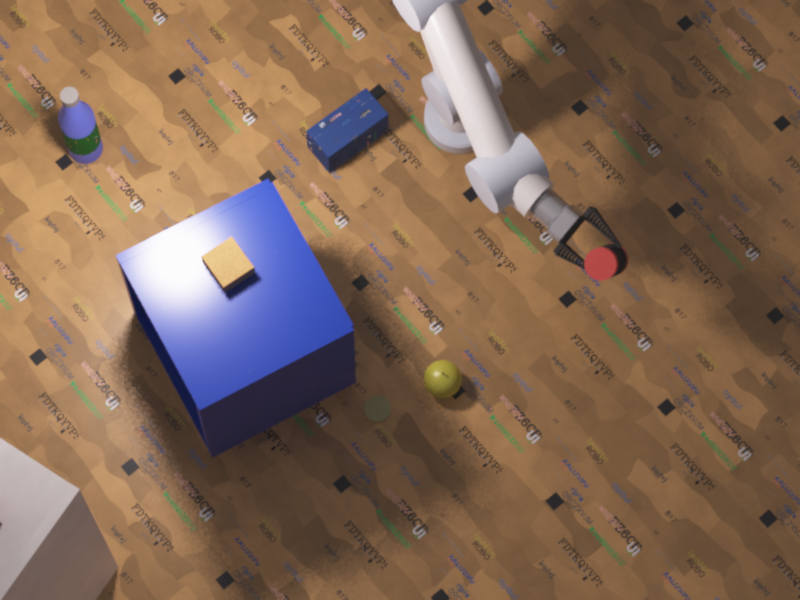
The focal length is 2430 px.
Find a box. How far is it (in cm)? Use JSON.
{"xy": [228, 264], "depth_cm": 377.3}
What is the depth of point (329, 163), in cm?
412.1
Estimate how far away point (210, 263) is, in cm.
377.4
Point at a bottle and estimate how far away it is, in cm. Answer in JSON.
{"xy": [79, 128], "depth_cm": 402.8}
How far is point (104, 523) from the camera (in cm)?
397.1
